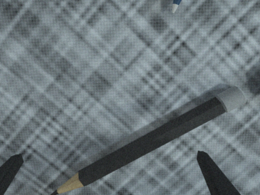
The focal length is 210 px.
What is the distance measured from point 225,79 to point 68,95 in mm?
87

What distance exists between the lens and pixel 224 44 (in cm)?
11.0

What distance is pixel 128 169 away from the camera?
0.128 metres

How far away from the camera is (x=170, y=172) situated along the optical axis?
12.8 centimetres

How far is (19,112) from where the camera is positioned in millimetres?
119

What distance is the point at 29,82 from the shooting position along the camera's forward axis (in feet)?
0.377

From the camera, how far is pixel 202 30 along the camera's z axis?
10.8 cm

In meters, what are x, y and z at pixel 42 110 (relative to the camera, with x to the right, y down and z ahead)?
(-0.049, 0.007, 0.119)

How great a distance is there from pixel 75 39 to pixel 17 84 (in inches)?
1.61

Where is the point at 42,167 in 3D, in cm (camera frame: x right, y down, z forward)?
(-5.3, 4.3, 12.7)

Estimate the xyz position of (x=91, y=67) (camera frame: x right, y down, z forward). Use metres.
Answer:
(-0.021, -0.016, 0.113)

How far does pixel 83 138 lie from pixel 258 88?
0.337ft

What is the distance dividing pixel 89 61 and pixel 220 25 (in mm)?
71

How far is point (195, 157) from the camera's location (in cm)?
12.6

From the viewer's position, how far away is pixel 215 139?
0.403 ft

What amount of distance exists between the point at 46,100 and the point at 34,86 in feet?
0.033

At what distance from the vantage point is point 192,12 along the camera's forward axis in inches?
4.18
